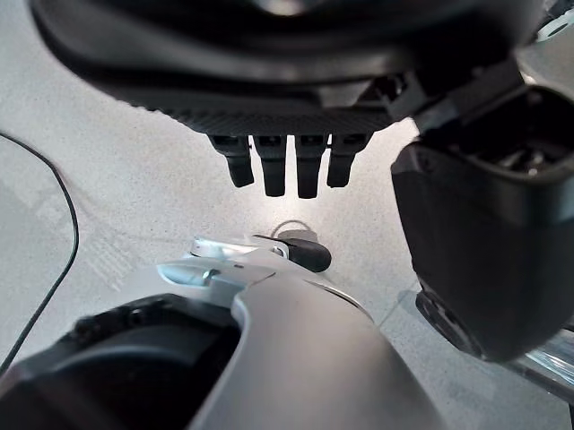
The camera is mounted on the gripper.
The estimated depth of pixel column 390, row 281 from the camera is 22 inches.
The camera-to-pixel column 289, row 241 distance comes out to 22 inches.
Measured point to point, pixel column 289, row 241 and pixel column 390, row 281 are 9 inches apart.
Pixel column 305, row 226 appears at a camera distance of 23 inches.
